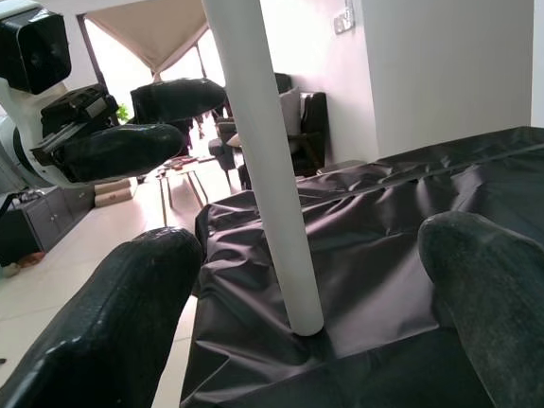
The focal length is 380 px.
What's the depth of the spot at pixel (6, 155) in this frame?
[a] 85.3 cm
[b] 28.2 cm
[c] 49.0 cm
[d] 16.2 cm
Answer: b
the depth at the spot at pixel (488, 274)?
[a] 3.3 cm
[b] 10.9 cm
[c] 4.9 cm
[d] 7.3 cm
Answer: d
Roughly how much farther back than the spot at pixel (38, 135) is the spot at pixel (182, 97)?
[a] 0.6 cm
[b] 2.0 cm
[c] 3.6 cm
[d] 1.1 cm
Answer: c
